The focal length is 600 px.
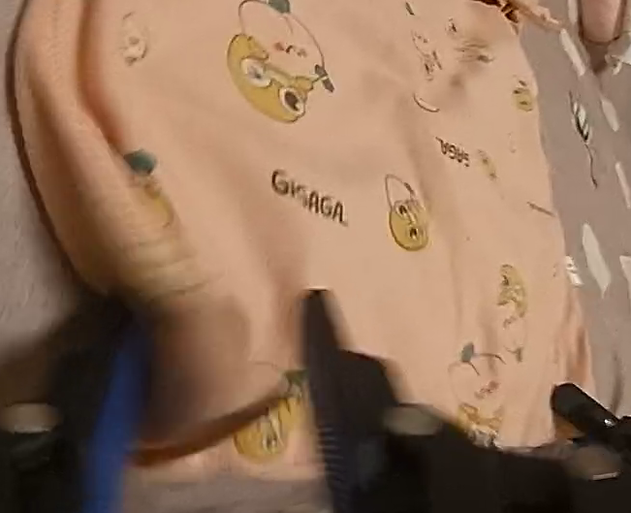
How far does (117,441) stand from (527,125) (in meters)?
0.350

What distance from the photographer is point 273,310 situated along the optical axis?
14.8 cm

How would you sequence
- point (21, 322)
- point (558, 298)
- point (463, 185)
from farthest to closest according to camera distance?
point (558, 298) → point (463, 185) → point (21, 322)

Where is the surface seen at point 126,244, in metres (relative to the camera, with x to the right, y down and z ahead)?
(-0.038, -0.002, 0.116)

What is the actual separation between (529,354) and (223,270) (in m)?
0.207

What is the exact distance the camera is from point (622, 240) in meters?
0.631

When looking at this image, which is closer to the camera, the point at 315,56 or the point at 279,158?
the point at 279,158

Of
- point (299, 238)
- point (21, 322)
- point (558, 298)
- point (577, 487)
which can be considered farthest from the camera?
point (558, 298)

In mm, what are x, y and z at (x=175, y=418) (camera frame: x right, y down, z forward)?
(-30, 37, 127)

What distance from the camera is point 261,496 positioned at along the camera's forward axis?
0.168m

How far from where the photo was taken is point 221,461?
0.144m

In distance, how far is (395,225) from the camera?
0.197m

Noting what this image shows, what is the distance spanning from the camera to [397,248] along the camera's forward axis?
0.195m

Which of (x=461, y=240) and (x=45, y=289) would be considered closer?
(x=45, y=289)

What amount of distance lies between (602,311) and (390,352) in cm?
35.6

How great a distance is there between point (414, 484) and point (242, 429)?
0.250 ft

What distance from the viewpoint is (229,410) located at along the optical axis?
137 millimetres

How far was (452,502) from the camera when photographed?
0.069m

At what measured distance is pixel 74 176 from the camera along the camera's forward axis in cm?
11.1

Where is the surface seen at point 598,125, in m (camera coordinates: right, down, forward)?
(0.376, -0.155, 0.706)

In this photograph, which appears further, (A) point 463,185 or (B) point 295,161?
(A) point 463,185

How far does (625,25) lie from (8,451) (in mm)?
980

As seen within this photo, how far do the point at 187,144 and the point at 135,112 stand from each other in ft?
0.052
